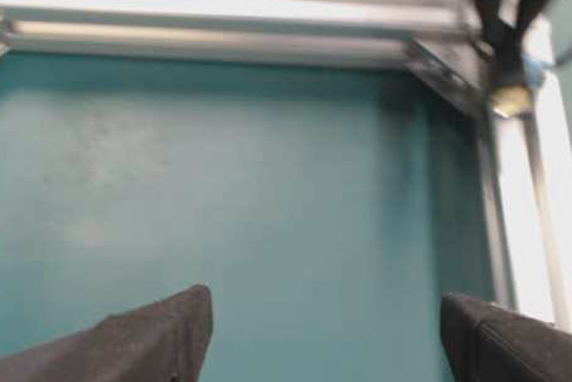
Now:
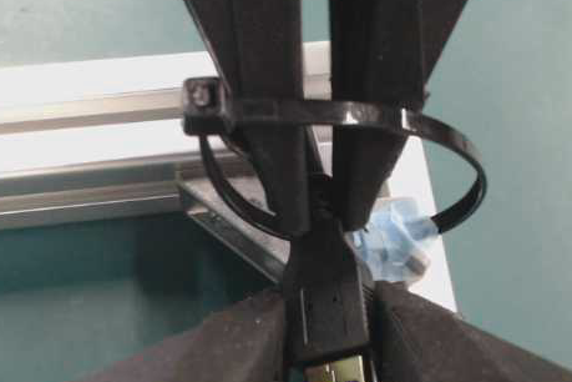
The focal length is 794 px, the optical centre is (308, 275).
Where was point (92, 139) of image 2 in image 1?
[371, 8]
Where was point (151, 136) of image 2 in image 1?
[401, 11]
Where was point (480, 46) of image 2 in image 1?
[569, 15]
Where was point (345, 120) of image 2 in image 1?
out of view
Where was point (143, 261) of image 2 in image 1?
[376, 89]
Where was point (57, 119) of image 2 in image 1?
out of view
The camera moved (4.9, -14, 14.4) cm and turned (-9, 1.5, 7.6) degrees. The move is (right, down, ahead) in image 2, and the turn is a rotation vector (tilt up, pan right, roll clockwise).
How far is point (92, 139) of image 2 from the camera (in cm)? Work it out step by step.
Same point in image 1: (371, 8)
Lens distortion: small
Corrected for the turn = (371, 8) rotated by (9, -1.5, -7.6) degrees = (307, -144)
Disparity in y = -144 - 139 = -283 px
Pixels from centre = -144 - 275 = -419 px
Depth = (focal length * move down - pixels from centre * move ahead) / disparity = (794 * (-14) - (-419) * 14.4) / (-283) = (-11116 - (-6033.6)) / (-283) = -5082.4 / (-283) = 18.0 cm
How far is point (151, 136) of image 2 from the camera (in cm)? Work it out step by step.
Same point in image 1: (401, 11)
Lens distortion: small
Corrected for the turn = (401, 11) rotated by (9, -1.5, -7.6) degrees = (339, -145)
Disparity in y = -145 - 136 = -281 px
Pixels from centre = -145 - 275 = -420 px
Depth = (focal length * move down - pixels from centre * move ahead) / disparity = (794 * (-14) - (-420) * 14.4) / (-281) = (-11116 - (-6048)) / (-281) = -5068 / (-281) = 18.0 cm
